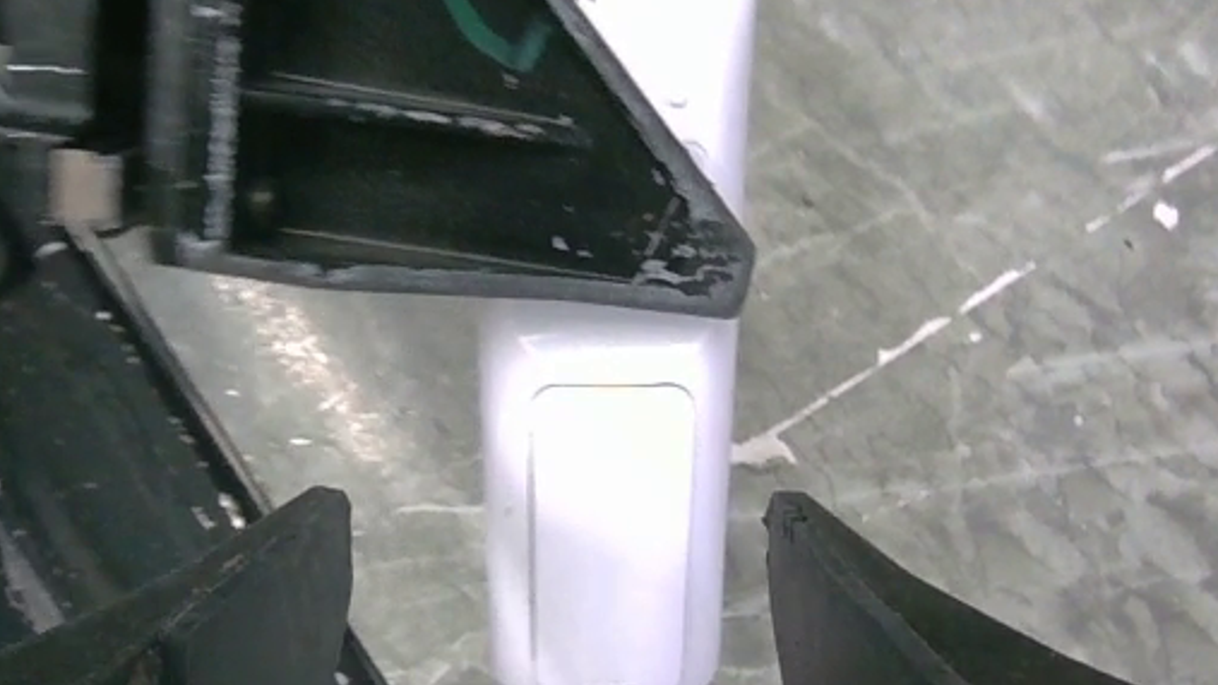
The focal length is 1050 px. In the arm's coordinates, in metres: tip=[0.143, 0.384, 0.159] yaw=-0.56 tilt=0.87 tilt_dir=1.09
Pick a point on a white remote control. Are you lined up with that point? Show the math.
White remote control: pixel (606, 380)
Going straight down, the gripper lands at: (576, 486)
Error right in the image ~ 0.005 m
Error up in the image ~ 0.018 m
Image right, in the arm's axes = (cos(yaw), sin(yaw)) = (cos(-0.56), sin(-0.56)) = (0.847, -0.531)
Image up, in the arm's axes = (-sin(yaw), cos(yaw)) = (0.531, 0.847)
Move = error right * image right + error up * image up = 0.005 * (0.847, -0.531) + 0.018 * (0.531, 0.847) = (0.014, 0.013) m
Target = tip + move = (0.143, 0.384) + (0.014, 0.013) = (0.157, 0.397) m
Length of the move = sqrt(0.014**2 + 0.013**2) = 0.019 m
Lined up (within 0.02 m)? 0.019 < 0.02, so yes
